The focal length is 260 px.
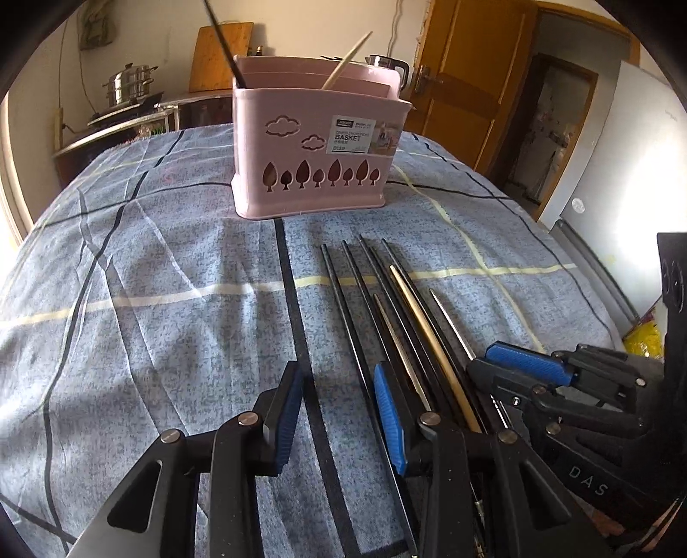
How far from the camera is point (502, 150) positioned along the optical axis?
7.352 ft

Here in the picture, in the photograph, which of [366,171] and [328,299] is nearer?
[328,299]

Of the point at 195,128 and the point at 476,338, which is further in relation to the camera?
the point at 195,128

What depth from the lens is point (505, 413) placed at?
125mm

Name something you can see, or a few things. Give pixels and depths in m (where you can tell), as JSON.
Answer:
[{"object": "blue cloth", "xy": [142, 309], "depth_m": 0.130}, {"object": "pale stick", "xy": [344, 62]}, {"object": "black stick", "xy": [223, 43]}]

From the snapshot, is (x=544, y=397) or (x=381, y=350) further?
(x=381, y=350)

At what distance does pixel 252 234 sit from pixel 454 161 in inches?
18.33

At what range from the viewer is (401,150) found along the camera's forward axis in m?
0.408

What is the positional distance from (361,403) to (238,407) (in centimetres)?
5.9

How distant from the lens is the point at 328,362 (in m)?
0.133

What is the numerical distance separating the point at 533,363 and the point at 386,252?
0.437 feet

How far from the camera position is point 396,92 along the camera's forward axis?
19.0cm

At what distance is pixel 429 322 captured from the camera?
16.0 centimetres

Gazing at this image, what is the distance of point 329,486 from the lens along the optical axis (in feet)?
0.306

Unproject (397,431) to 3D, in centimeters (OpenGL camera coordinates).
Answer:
(1.8, -4.1, -7.5)

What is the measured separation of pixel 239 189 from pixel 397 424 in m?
0.223

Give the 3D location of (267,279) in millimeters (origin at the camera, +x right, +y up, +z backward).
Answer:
(-46, 14, -163)

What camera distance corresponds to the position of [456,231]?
0.238 meters
